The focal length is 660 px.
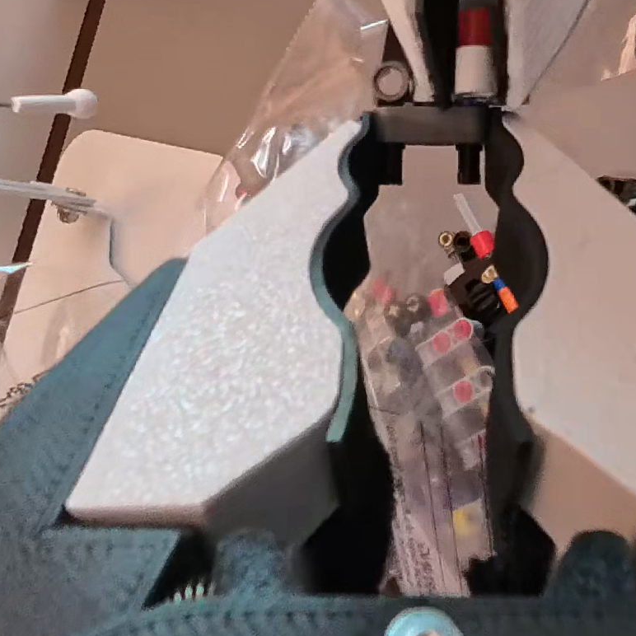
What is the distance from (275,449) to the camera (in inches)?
2.87

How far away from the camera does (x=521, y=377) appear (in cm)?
7.5

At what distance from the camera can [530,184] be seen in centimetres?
10.2

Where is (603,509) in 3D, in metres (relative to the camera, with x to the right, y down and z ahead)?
(0.028, 0.018, 0.065)

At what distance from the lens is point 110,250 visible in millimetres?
383

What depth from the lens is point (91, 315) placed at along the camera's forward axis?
37.9 centimetres

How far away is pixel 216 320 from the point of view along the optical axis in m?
0.088

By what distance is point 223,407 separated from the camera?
0.078m

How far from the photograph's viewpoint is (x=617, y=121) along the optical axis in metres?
0.207

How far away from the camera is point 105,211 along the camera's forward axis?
0.382 meters
